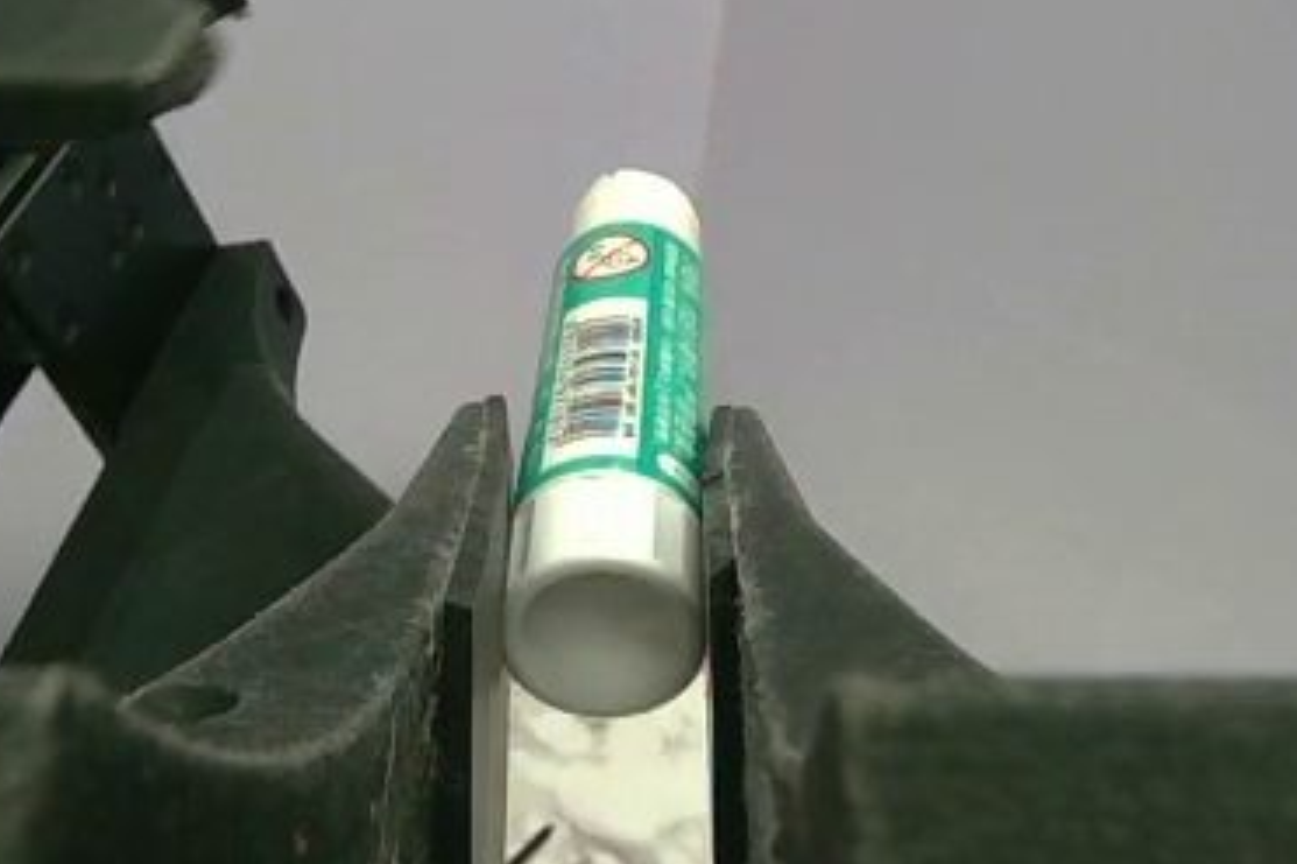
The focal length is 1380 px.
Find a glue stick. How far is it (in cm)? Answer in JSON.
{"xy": [610, 564], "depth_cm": 11.1}
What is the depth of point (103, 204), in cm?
23.3
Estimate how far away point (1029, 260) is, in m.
0.72
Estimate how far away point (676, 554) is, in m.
0.11
